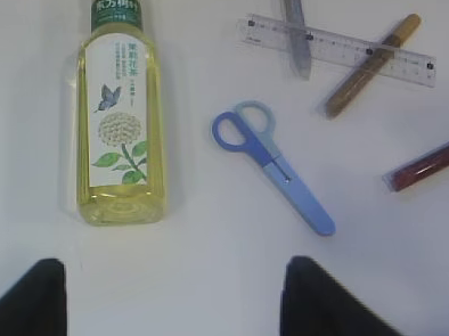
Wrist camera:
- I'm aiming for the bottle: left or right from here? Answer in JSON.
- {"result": "left"}
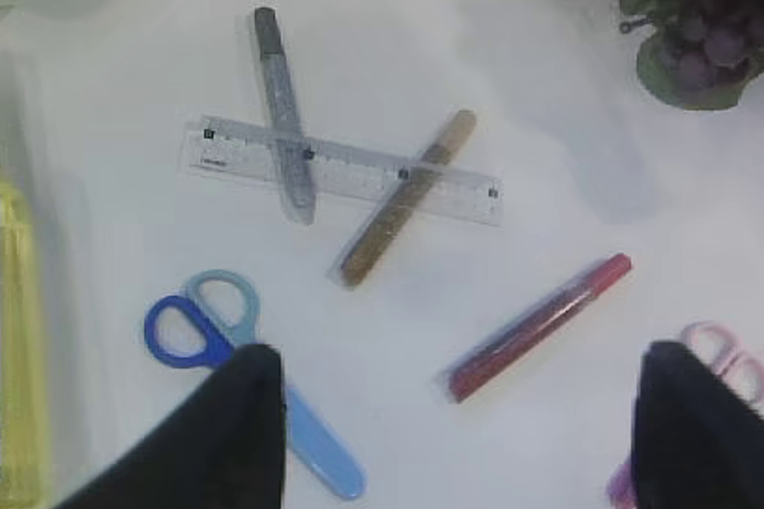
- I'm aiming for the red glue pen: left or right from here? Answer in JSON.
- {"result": "right"}
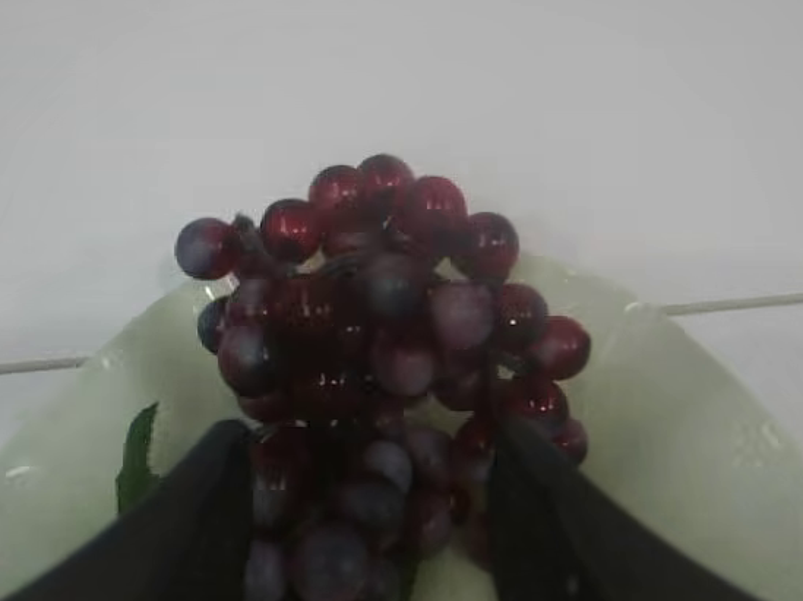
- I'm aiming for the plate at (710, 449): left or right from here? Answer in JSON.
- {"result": "right"}
